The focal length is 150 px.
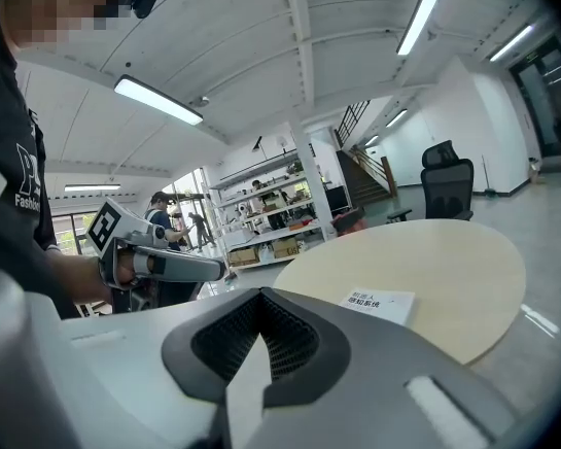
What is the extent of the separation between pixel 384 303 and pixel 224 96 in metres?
2.795

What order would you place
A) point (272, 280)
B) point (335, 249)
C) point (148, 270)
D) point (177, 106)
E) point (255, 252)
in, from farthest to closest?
point (255, 252), point (272, 280), point (177, 106), point (335, 249), point (148, 270)

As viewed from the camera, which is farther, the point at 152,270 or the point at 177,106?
the point at 177,106

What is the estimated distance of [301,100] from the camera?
2528mm

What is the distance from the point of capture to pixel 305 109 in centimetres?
271.0

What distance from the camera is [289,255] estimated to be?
2.731 m

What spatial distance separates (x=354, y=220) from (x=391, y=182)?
339.8 centimetres

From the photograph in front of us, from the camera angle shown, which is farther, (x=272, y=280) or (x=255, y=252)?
(x=255, y=252)

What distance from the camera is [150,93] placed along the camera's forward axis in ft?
2.964

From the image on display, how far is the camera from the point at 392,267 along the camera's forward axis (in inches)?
19.97

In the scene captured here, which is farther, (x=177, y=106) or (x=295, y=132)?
(x=295, y=132)

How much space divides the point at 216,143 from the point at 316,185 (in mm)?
2244

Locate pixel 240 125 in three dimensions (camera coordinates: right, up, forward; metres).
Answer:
(-0.785, 2.025, 2.749)

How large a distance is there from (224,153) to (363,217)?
3.132m

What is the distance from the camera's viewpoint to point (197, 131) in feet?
7.022

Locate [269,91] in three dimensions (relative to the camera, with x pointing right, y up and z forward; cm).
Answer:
(-13.5, 215.3, 202.9)

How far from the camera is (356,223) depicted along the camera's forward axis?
2.238 metres

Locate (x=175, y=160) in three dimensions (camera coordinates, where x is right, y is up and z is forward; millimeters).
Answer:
(-2511, 1547, 3077)

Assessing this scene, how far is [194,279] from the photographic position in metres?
0.142

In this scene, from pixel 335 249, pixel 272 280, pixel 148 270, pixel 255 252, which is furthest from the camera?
pixel 255 252

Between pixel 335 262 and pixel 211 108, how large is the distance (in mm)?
2731

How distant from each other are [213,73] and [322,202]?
254.7 centimetres

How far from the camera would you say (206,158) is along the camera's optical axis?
327.4cm
